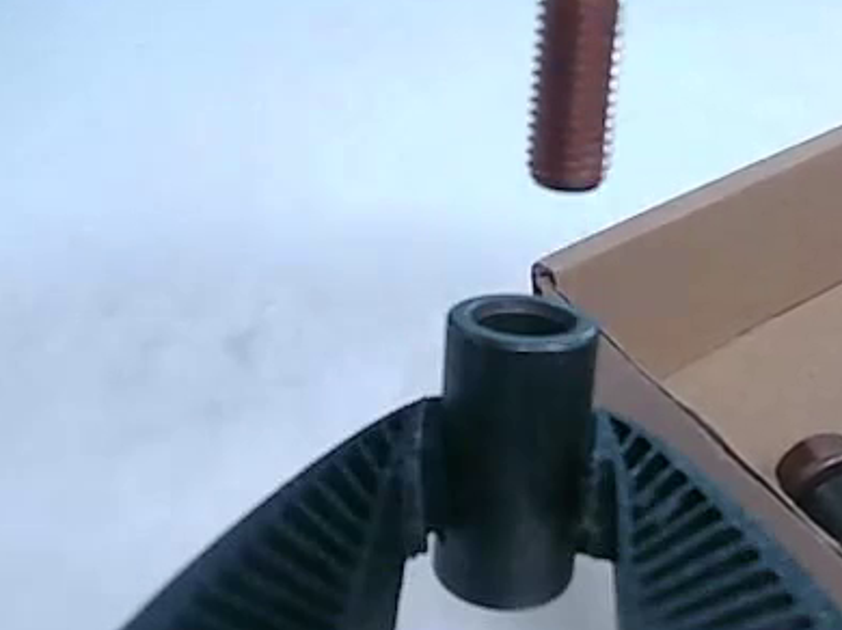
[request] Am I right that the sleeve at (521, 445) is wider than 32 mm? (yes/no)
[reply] No.
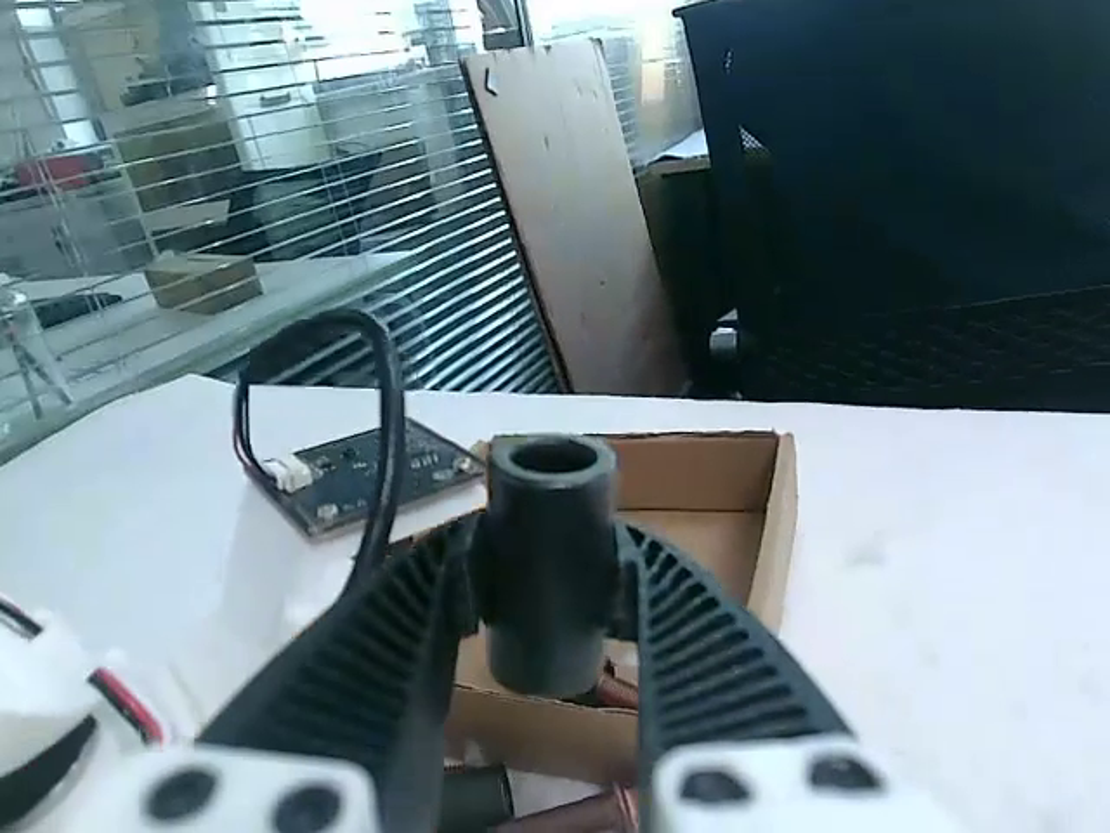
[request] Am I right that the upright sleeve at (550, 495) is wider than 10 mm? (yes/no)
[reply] Yes.
